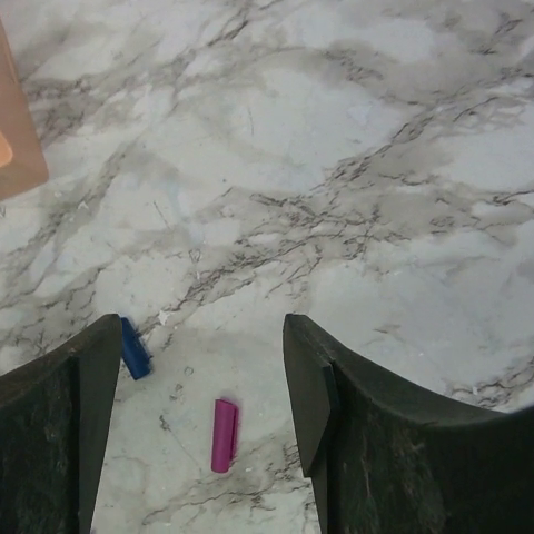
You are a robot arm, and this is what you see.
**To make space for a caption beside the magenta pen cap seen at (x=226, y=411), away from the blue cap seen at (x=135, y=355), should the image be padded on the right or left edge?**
right

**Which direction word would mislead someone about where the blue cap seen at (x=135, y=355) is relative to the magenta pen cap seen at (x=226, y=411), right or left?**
right

